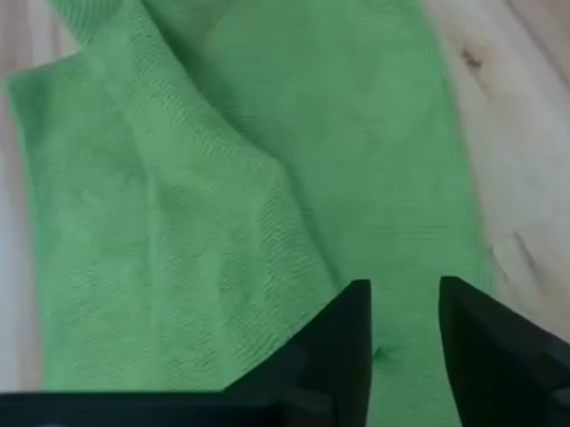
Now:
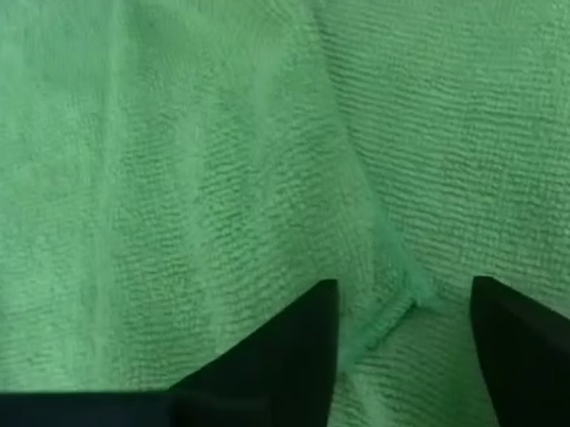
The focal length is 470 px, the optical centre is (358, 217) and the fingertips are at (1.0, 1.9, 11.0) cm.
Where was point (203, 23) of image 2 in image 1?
[211, 190]
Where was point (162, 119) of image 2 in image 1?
[189, 259]
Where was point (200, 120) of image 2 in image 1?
[215, 254]
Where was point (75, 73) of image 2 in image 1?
[126, 244]
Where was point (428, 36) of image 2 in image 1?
[356, 177]
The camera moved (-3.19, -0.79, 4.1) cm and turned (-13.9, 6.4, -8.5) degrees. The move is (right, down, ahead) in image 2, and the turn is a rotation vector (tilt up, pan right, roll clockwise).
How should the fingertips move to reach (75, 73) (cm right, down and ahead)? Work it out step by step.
Match in image 1: (126, 244)
Lens distortion: small
Without the rotation = (126, 244) rotated by (13.9, -6.4, 8.5) degrees = (57, 85)
Shift in x = 57 - 75 = -18 px
Pixels from centre = 57 - 358 = -301 px
Depth = (focal length · move right - pixels from centre · move ahead) / shift = (470 · (-3.19) - (-301) · 4.1) / (-18) = (-1499.3 - (-1234.1)) / (-18) = -265.2 / (-18) = 14.7 cm
Right of the camera = (x - centre x) · depth / focal length = (75 - 358) · 14.7 / 470 = -8.9 cm
Down from the camera = (y - centre y) · depth / focal length = (73 - 217) · 14.7 / 470 = -4.5 cm
Offset = (right, down, depth) - fingertips = (-8.9, -4.5, 14.7) - (1.0, 1.9, 11.0) = (-9.9, -6.4, 3.7) cm
Between the fingers? no
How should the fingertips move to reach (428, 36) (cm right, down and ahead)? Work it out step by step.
Match in image 1: (356, 177)
Lens distortion: small
Without the rotation = (356, 177) rotated by (13.9, -6.4, 8.5) degrees = (317, 53)
Shift in x = 317 - 428 = -111 px
Pixels from centre = 317 - 358 = -41 px
Depth = (focal length · move right - pixels from centre · move ahead) / shift = (470 · (-3.19) - (-41) · 4.1) / (-111) = (-1499.3 - (-168.1)) / (-111) = -1331.2 / (-111) = 12.0 cm
Right of the camera = (x - centre x) · depth / focal length = (428 - 358) · 12.0 / 470 = 1.8 cm
Down from the camera = (y - centre y) · depth / focal length = (36 - 217) · 12.0 / 470 = -4.6 cm
Offset = (right, down, depth) - fingertips = (1.8, -4.6, 12.0) - (1.0, 1.9, 11.0) = (0.8, -6.5, 1.0) cm
Between the fingers? no
